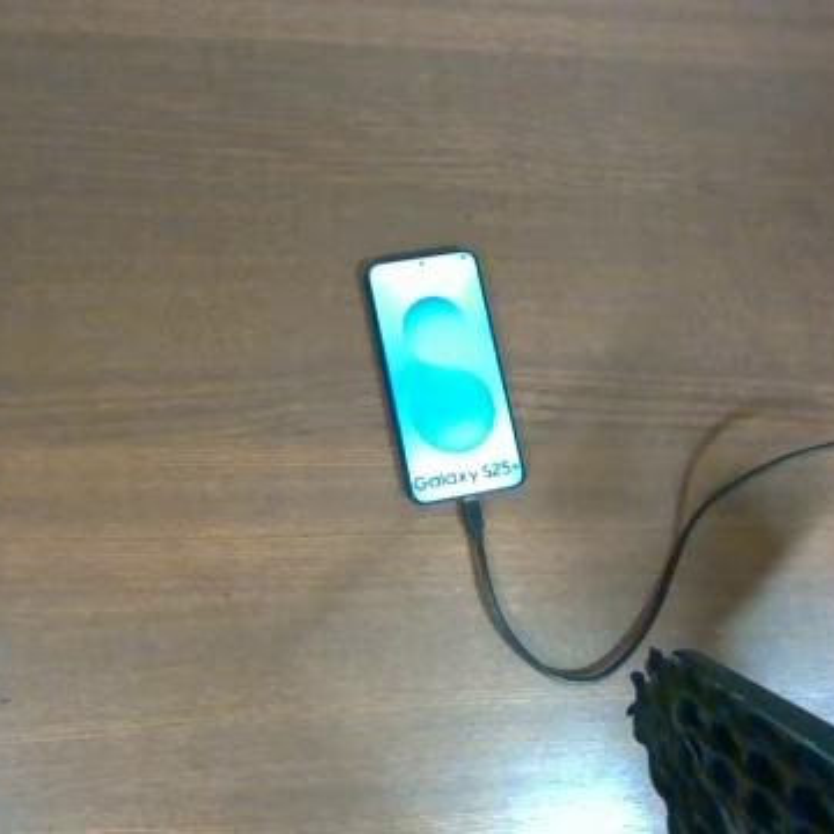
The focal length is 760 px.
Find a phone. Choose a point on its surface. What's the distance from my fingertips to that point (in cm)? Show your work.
Where the fingertips would meet: at (301, 684), depth: about 9.5 cm
Phone: at (429, 300), depth: about 49.0 cm
Forward = object depth - fingertip depth = 49.0 - 9.5 = 39.5 cm
Right of the fingertips: about 8.0 cm
Down from the fingertips: about -11.1 cm
Distance = sqrt(forward^2 + right^2 + down^2) = sqrt(39.5^2 + 8.0^2 + (-11.1)^2) = 41.8 cm
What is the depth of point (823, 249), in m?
0.54
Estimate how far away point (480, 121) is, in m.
0.53
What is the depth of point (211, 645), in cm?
44.7
